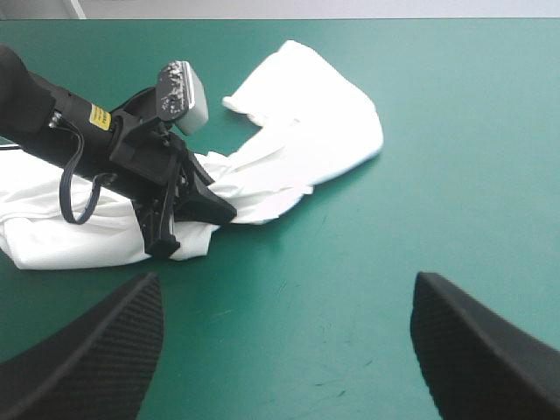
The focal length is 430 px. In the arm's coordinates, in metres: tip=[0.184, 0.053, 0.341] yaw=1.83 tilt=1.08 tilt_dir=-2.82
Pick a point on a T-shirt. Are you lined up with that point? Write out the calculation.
T-shirt: pixel (306, 130)
Where the gripper would land if it went straight down: below the image
Gap right in the image ≈ 0.006 m
Gap up in the image ≈ 0.336 m
Image right, in the arm's axes = (cos(yaw), sin(yaw)) = (cos(1.83), sin(1.83)) = (-0.256, 0.967)
Image up, in the arm's axes = (-sin(yaw), cos(yaw)) = (-0.967, -0.256)
Move = gap right · image right + gap up · image up = 0.006 · (-0.256, 0.967) + 0.336 · (-0.967, -0.256) = (-0.326, -0.080) m
Goal = tip + move = (0.184, 0.053) + (-0.326, -0.080) = (-0.142, -0.027) m
Length of the move = √((-0.326)² + (-0.080)²) = 0.336 m
Lined up (within 0.02 m)? 0.336 ≥ 0.02, so no
